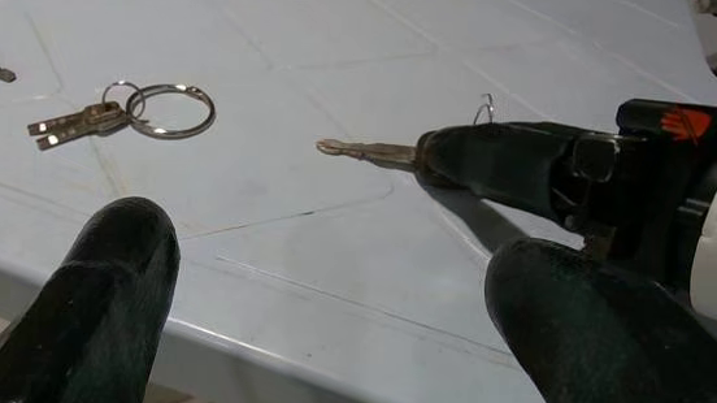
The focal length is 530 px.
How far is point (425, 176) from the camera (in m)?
0.231
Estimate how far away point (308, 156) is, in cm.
23.8
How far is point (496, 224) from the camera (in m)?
0.219
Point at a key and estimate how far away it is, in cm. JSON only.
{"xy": [100, 117], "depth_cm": 23.7}
